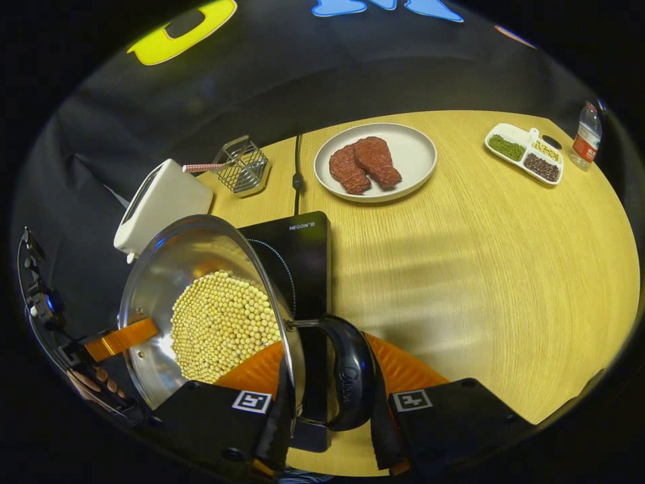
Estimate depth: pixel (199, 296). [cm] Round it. Approximately 22 cm
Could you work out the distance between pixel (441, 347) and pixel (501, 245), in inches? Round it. Approximately 6 in
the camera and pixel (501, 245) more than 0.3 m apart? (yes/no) No
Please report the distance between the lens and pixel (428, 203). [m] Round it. Approximately 0.27 m
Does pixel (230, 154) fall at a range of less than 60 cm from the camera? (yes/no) Yes
